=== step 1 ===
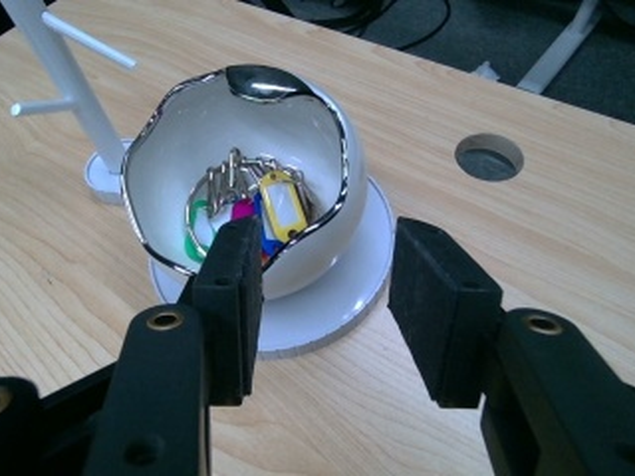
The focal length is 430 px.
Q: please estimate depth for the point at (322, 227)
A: Approx. 202 millimetres.
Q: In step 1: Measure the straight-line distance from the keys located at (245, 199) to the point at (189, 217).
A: Approx. 39 millimetres.
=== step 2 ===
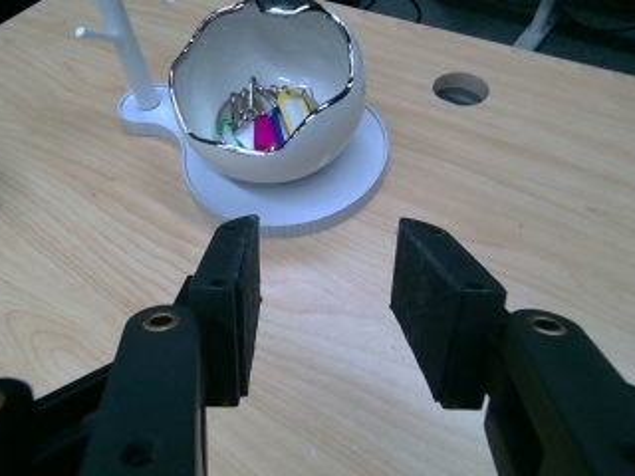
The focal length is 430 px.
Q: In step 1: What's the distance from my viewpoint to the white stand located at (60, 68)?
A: Approx. 258 millimetres.
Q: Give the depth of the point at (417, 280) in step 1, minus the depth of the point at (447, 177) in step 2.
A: -252 millimetres.
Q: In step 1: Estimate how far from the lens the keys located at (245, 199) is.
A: Approx. 284 millimetres.
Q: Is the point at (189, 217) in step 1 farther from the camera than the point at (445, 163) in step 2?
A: Nope.
